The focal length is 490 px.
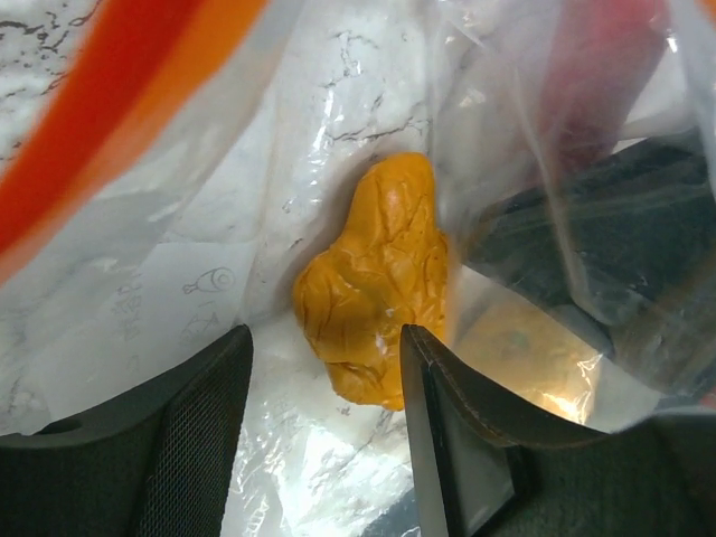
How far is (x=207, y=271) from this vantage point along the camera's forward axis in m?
0.134

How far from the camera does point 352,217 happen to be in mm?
145

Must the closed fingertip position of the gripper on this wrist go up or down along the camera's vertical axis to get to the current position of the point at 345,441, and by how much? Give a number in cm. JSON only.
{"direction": "down", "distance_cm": 5.3}

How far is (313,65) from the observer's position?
12.5cm

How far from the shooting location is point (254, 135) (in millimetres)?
124

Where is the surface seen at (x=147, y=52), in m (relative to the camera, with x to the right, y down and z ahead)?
(-0.045, -0.046, 0.103)

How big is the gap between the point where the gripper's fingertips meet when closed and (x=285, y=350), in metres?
0.022

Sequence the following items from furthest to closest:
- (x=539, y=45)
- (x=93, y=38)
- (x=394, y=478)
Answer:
(x=394, y=478)
(x=539, y=45)
(x=93, y=38)

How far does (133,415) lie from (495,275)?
0.416 ft

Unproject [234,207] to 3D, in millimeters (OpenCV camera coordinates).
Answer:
(-33, -16, 130)

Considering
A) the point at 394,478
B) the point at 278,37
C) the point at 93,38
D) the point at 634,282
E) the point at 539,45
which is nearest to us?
the point at 93,38

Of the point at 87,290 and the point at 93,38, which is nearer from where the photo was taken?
the point at 93,38

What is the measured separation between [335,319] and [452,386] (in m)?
0.058

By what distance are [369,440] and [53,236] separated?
6.07 inches

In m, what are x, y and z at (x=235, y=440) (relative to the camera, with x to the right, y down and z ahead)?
(-0.031, 0.044, 0.123)

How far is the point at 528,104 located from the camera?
170 mm

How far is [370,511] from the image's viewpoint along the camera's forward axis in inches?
9.60

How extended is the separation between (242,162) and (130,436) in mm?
78

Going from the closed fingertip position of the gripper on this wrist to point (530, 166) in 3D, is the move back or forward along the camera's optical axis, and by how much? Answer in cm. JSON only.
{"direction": "forward", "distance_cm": 2.5}

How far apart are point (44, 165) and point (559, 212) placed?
134mm

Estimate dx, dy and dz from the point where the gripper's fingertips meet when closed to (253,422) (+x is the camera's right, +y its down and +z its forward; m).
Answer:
(-0.027, 0.034, 0.021)

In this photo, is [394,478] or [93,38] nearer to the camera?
[93,38]

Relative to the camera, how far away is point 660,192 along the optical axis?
127 millimetres

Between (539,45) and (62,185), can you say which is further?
(539,45)

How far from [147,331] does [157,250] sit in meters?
0.025

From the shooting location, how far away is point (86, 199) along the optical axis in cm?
10.9

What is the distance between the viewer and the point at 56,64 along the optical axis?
95 millimetres
